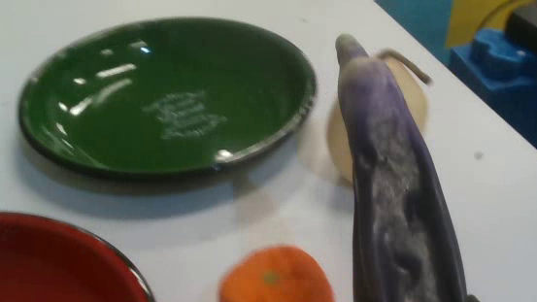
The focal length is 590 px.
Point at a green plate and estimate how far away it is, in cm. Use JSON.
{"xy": [176, 96], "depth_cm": 50.0}
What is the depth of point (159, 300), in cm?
34.9
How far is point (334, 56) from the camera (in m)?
0.56
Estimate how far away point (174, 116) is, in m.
0.48
